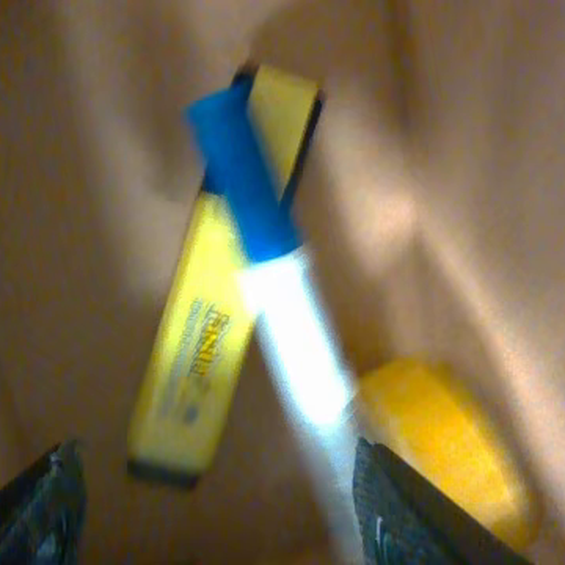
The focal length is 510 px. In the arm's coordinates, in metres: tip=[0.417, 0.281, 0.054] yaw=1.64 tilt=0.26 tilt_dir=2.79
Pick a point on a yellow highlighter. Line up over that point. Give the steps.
Yellow highlighter: pixel (204, 330)
Going straight down, the gripper lands at: (204, 374)
Error right in the picture ≈ 0.000 m
Error up in the picture ≈ 0.012 m
Picture right, in the arm's axes = (cos(yaw), sin(yaw)) = (cos(1.64), sin(1.64)) = (-0.069, 0.998)
Picture up, in the arm's axes = (-sin(yaw), cos(yaw)) = (-0.998, -0.069)
Move = error right × picture right + error up × picture up = 0.000 × (-0.069, 0.998) + 0.012 × (-0.998, -0.069) = (-0.012, -0.001) m
Goal = tip + move = (0.417, 0.281) + (-0.012, -0.001) = (0.405, 0.280) m
Length of the move = √((-0.012)² + (-0.001)²) = 0.012 m
Lined up before the move (within 0.02 m)? 0.012 < 0.02, so yes
